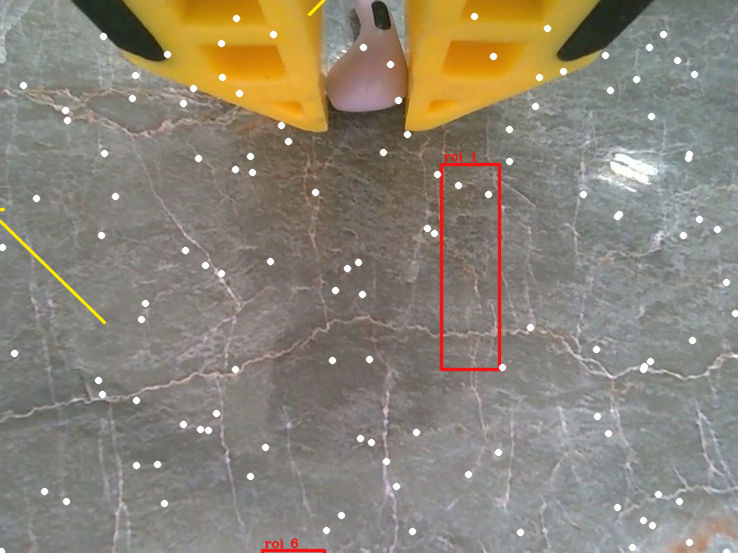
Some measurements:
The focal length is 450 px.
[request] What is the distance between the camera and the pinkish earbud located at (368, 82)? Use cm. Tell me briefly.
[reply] 8.5 centimetres, roughly.
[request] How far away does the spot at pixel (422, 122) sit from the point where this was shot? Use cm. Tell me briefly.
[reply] That's 8.4 centimetres.
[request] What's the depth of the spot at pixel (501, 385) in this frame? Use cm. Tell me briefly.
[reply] Roughly 8.1 centimetres.
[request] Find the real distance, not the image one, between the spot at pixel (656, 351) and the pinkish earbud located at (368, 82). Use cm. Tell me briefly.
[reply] Around 7.4 centimetres, point to point.
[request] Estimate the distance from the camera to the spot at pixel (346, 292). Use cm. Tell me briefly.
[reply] About 8.5 centimetres from the camera.
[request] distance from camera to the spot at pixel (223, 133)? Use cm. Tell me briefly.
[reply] Roughly 9.2 centimetres from the viewpoint.
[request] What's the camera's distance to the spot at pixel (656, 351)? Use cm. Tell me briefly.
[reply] 8.3 centimetres, roughly.
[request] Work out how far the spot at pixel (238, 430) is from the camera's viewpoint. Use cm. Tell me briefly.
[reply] Estimated at 7.8 centimetres.
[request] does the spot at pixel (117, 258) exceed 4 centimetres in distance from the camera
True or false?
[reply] True
